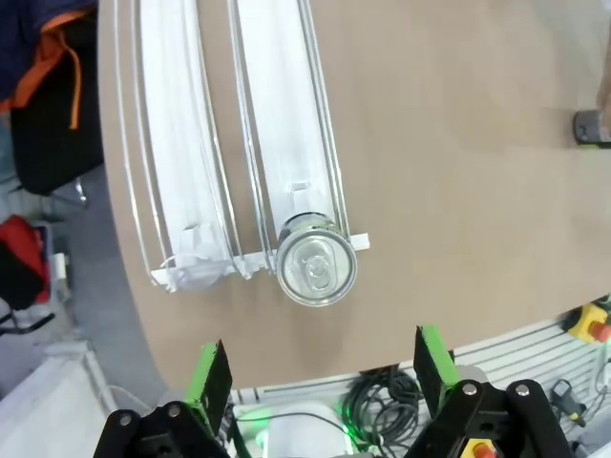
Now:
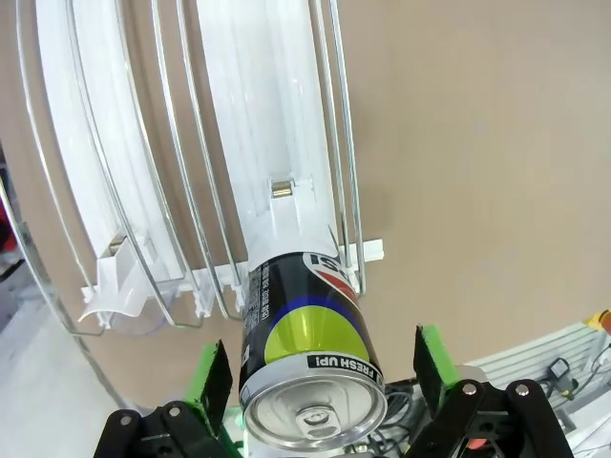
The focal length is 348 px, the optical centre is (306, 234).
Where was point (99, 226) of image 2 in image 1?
[176, 221]
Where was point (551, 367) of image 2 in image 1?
[554, 389]
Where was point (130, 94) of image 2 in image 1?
[207, 136]
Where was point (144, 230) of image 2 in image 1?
[209, 221]
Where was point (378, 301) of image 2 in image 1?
[370, 283]
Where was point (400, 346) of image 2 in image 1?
[392, 327]
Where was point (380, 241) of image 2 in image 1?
[366, 234]
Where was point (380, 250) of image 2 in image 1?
[366, 241]
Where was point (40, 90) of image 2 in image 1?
[144, 128]
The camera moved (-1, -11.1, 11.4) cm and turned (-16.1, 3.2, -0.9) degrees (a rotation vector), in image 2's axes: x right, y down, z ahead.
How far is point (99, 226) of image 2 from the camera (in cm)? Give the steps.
In image 1: (176, 221)
Lens distortion: too large to triangulate
Depth ≈ 22.5 cm
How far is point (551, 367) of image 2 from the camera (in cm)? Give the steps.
In image 1: (554, 389)
Lens distortion: too large to triangulate
Depth ≈ 58.8 cm
